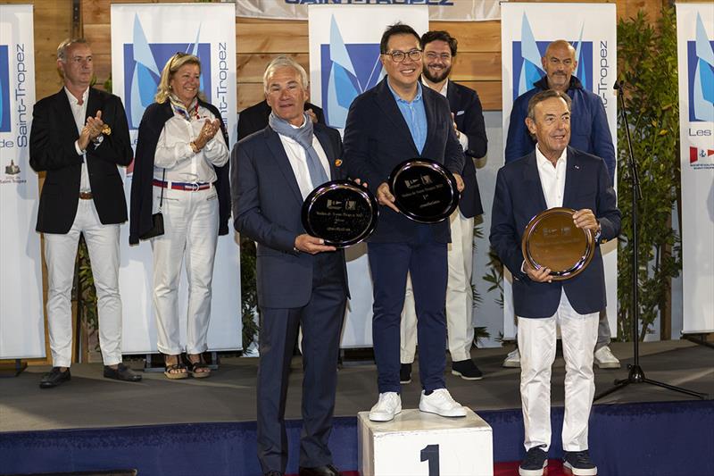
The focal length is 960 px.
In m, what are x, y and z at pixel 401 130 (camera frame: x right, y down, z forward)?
(0.19, -0.45, 4.03)

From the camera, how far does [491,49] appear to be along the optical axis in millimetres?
6508

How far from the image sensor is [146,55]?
223 inches

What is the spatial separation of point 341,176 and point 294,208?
0.99 feet

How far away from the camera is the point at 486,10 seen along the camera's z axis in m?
6.48

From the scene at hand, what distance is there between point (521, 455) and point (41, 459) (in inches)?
84.5

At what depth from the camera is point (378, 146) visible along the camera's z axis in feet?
13.3

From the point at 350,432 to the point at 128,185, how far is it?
7.54 feet

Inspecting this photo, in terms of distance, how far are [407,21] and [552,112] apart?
6.62ft

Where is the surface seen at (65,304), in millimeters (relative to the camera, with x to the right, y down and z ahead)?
(-1641, 377, 5406)

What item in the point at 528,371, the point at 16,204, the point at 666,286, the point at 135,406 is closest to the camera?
the point at 528,371

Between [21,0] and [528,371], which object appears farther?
[21,0]

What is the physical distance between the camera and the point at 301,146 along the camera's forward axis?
155 inches

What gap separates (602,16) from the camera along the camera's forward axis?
5.90 meters

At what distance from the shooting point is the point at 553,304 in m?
3.96

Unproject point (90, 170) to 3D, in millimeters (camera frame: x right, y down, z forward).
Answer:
(-1470, -374, 5297)

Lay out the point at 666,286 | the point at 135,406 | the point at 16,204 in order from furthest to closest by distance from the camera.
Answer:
the point at 666,286
the point at 16,204
the point at 135,406

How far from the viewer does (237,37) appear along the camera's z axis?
636cm

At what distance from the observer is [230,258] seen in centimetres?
582

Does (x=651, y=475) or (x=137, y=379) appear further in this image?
(x=137, y=379)

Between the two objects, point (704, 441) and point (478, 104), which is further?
point (478, 104)

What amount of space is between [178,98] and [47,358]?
6.97ft

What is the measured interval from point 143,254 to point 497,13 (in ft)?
9.34
